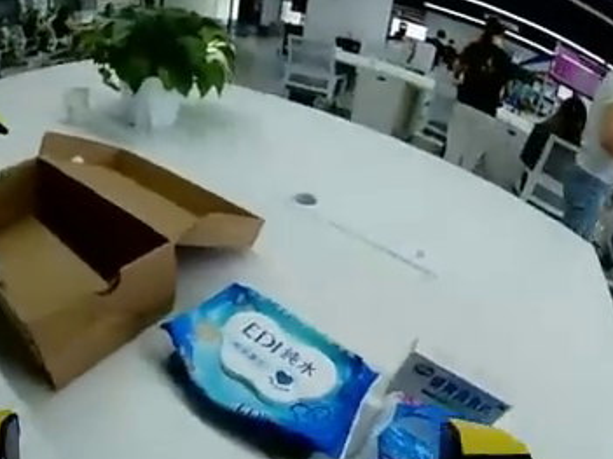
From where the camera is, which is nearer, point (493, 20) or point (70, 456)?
point (70, 456)

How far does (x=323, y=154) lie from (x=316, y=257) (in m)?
0.393

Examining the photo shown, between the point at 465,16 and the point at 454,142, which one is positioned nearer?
the point at 454,142

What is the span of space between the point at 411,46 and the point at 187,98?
16.264ft

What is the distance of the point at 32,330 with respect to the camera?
20.0 centimetres

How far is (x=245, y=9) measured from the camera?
536.7 centimetres

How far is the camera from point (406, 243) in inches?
22.93

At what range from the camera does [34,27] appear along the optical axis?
408.6 centimetres

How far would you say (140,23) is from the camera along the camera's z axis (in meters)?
0.607

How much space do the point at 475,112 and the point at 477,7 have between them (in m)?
4.118

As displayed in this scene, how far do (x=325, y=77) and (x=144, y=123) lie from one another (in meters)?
2.772

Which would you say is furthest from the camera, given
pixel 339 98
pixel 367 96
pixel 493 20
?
pixel 339 98

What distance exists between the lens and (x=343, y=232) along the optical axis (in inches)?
22.28

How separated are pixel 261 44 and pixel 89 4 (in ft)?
9.924

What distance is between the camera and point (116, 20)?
59.4 cm

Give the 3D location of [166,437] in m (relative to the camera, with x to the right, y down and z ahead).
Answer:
(-0.105, 0.167, 0.247)

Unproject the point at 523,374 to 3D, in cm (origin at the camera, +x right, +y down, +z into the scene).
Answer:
(29.0, 17.5, 39.4)

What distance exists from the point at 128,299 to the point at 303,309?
0.641ft

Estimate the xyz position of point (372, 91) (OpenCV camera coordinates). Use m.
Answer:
(0.627, -1.208, 3.097)

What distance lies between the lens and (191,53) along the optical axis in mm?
670

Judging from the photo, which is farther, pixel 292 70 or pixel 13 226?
pixel 292 70

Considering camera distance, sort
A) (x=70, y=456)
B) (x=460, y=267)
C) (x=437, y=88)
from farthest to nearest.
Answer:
(x=437, y=88)
(x=460, y=267)
(x=70, y=456)

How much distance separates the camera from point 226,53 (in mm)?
767
